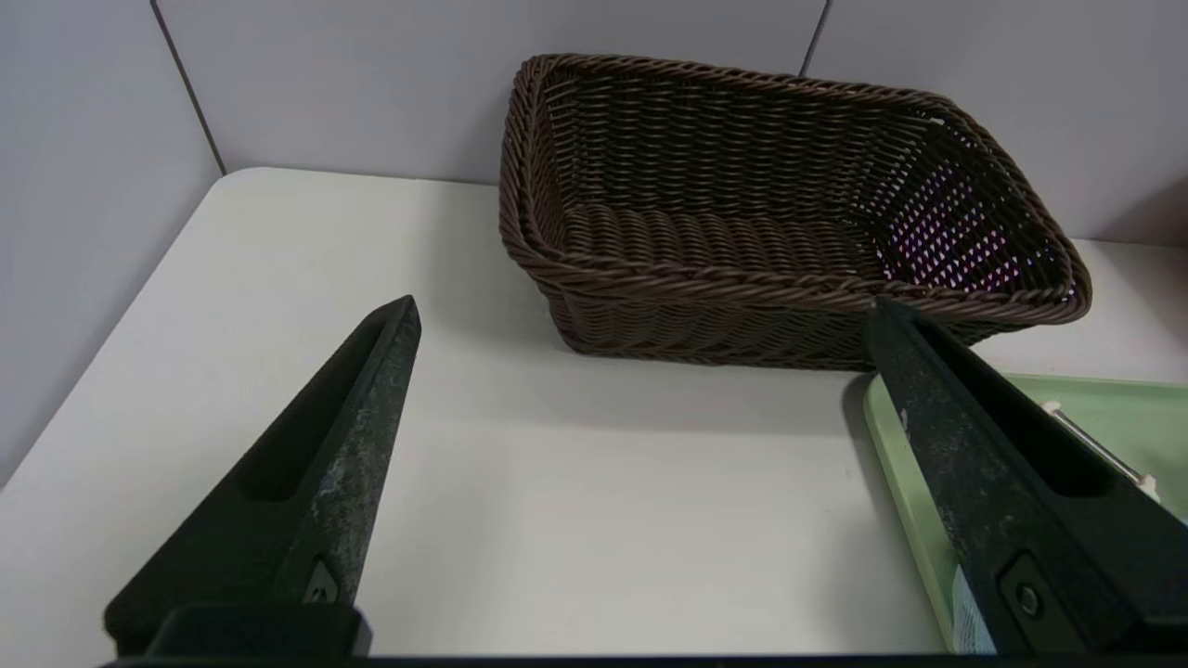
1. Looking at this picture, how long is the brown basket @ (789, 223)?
0.294m.
